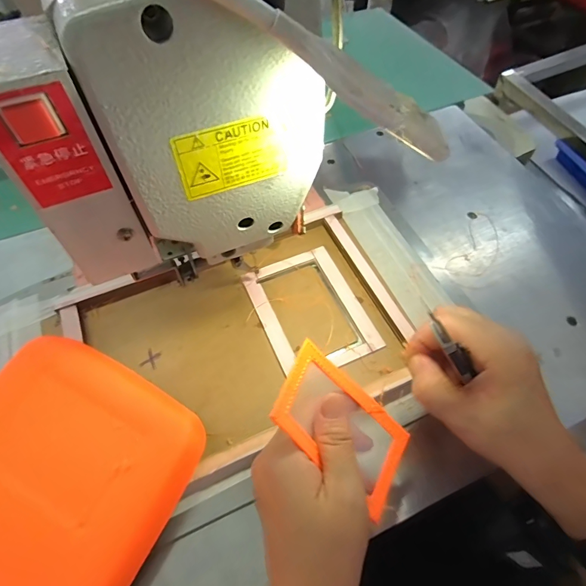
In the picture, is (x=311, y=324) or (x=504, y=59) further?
(x=504, y=59)

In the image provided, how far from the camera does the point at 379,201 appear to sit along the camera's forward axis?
0.437m

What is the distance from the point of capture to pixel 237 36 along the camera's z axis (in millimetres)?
166

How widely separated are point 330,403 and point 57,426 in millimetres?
208

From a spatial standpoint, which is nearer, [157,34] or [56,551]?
[157,34]

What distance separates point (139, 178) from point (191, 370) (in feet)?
0.627

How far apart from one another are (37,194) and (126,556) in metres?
0.231

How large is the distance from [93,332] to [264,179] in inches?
9.17

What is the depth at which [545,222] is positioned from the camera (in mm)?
424

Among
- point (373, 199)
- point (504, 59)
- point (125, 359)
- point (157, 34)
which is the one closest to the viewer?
point (157, 34)

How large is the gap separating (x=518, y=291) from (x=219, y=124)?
1.079 ft

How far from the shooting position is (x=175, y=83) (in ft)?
0.552

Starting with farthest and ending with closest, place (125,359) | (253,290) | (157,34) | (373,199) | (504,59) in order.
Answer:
(504,59)
(373,199)
(253,290)
(125,359)
(157,34)

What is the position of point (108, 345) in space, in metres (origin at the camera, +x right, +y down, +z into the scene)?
(-0.166, 0.047, 0.346)

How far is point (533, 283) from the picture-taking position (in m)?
0.382

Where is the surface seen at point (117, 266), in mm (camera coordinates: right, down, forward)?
(-109, -17, 240)

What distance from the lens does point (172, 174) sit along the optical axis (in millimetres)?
197

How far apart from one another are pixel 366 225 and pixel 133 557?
0.351 meters

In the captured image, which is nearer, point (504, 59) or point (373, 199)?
point (373, 199)

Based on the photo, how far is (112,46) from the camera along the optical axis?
0.152m

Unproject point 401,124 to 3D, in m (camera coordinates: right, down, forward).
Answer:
(0.054, -0.084, 0.192)

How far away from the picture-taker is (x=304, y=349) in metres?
0.250

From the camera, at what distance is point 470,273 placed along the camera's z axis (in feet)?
1.262
